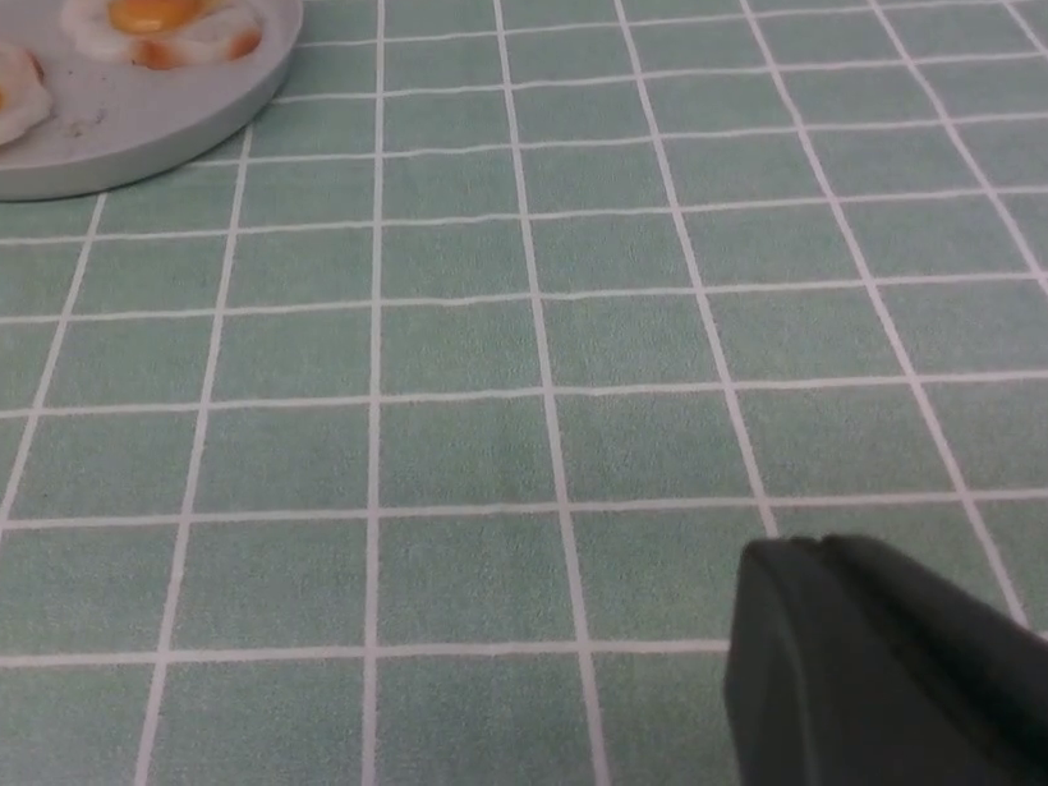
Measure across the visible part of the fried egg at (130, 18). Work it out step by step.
Real size ~ 8.4 cm
Edges: (59, 18), (260, 18)
Apparent size = 260 - 59 = 201 px
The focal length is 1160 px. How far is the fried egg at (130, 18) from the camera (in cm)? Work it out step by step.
Depth = focal length * real size / apparent size = 1160 * 8.4 / 201 = 48.5 cm
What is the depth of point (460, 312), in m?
0.339
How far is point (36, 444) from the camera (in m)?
0.316
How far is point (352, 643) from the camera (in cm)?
26.2
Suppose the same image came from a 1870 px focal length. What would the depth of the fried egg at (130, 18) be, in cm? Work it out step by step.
Depth = focal length * real size / apparent size = 1870 * 8.4 / 201 = 78.1 cm
